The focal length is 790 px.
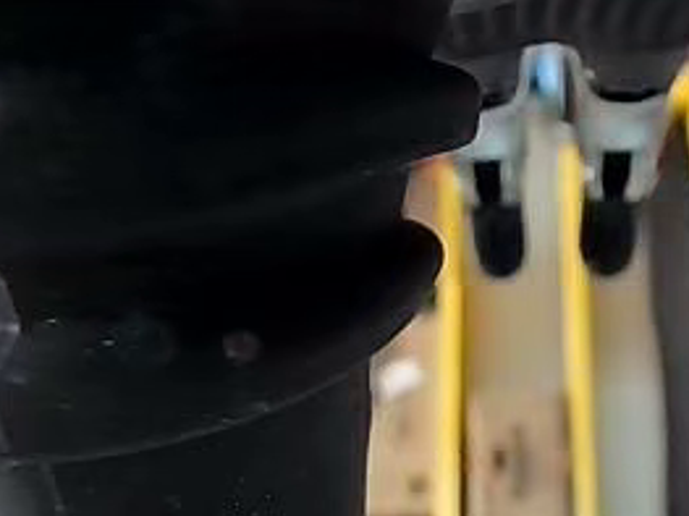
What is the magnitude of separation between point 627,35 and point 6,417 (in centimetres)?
8.0

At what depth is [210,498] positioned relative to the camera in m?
0.07

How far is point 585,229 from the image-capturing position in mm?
178

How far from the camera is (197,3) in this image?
52 millimetres

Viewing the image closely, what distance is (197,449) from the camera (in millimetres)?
63

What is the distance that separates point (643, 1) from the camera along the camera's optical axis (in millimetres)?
89

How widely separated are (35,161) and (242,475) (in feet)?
0.09

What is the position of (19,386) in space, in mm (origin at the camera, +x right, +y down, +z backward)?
(-21, 9, -56)

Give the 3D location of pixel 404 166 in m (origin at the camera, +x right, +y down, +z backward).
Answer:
(0.005, -0.007, -0.067)

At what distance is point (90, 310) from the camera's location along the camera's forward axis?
5.7cm

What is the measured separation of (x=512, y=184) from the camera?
161mm

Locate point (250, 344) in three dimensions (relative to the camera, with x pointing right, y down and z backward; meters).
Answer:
(-0.006, 0.006, -0.058)

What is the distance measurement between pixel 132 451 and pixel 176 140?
0.92 inches

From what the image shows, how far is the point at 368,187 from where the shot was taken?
0.208 ft

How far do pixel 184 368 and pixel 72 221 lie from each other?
0.039ft

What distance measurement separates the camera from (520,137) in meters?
0.14
